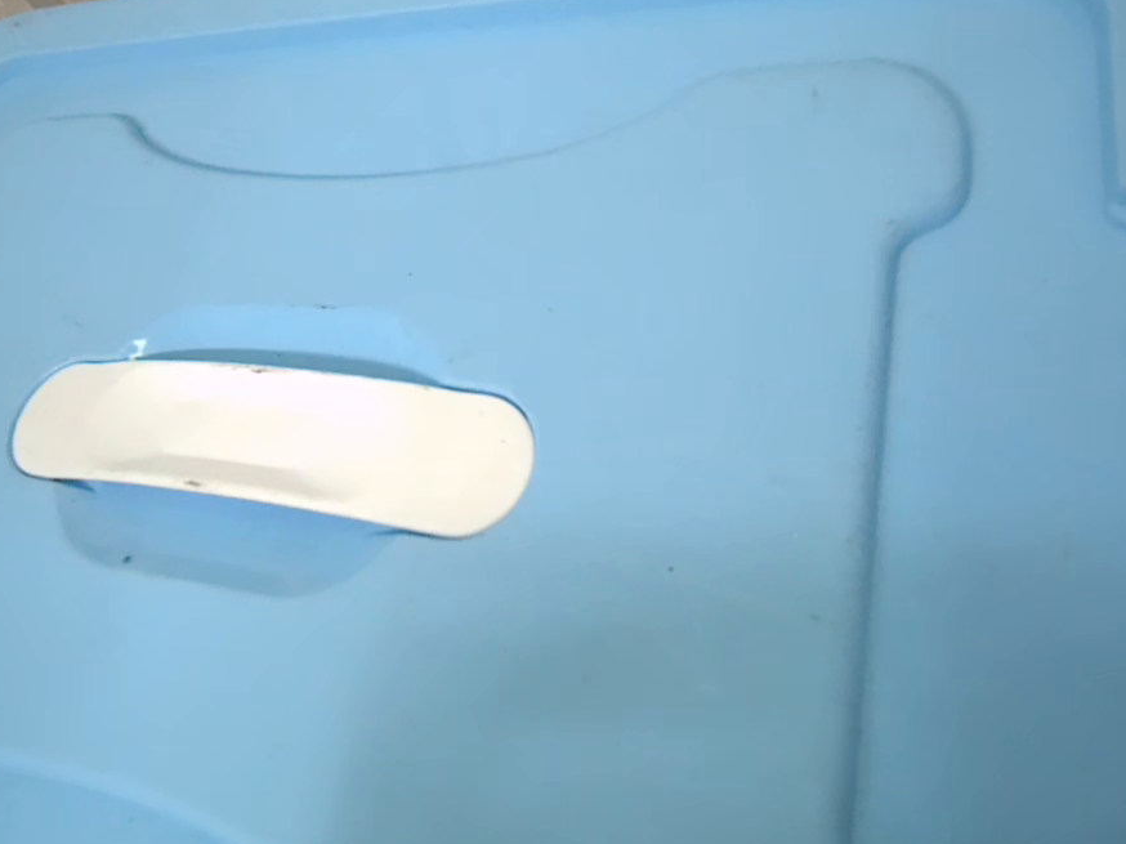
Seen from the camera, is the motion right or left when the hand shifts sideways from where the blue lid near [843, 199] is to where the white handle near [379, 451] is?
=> left
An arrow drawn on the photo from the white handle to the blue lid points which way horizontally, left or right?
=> right
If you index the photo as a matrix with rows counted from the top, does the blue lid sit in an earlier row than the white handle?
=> yes
